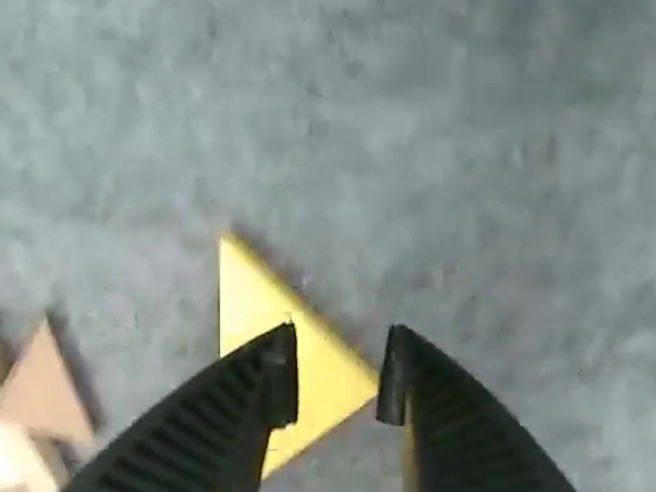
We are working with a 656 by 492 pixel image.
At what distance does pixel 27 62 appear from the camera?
0.581 ft

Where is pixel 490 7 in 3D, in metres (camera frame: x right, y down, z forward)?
(0.042, -0.062, 0.166)

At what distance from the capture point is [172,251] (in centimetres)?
19.4

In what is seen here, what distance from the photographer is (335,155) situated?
182mm

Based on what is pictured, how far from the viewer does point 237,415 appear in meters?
0.105

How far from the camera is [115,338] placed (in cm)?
20.6

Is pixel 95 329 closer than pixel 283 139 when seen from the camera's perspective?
No

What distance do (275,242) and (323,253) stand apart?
0.015m

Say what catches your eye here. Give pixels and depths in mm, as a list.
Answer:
- yellow triangle (255, 308): 187 mm

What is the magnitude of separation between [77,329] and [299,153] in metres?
0.091

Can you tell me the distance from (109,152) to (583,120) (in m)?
0.132

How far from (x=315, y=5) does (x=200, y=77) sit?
0.036m

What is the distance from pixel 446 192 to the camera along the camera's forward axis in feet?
0.603

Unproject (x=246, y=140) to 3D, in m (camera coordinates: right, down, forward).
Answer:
(-0.023, -0.029, 0.182)

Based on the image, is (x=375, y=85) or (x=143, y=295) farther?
(x=143, y=295)

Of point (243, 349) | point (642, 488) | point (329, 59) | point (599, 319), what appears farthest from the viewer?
point (642, 488)

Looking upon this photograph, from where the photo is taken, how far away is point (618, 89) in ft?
0.562

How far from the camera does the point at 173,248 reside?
0.194 meters
